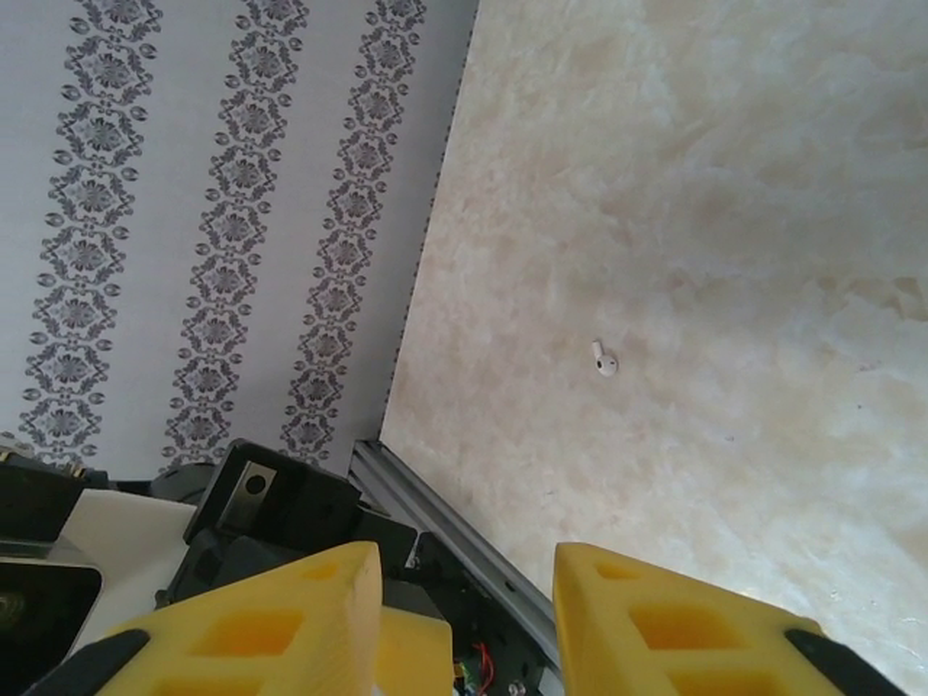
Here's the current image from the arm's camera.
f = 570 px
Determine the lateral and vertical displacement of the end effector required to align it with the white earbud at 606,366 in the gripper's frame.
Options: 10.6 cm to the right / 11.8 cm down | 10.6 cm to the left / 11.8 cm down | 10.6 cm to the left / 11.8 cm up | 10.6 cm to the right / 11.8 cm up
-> 10.6 cm to the right / 11.8 cm down
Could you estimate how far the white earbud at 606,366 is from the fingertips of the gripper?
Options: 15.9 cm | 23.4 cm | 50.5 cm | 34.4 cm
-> 34.4 cm
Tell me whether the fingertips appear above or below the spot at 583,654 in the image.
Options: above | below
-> above
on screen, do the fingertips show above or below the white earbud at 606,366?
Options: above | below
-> below
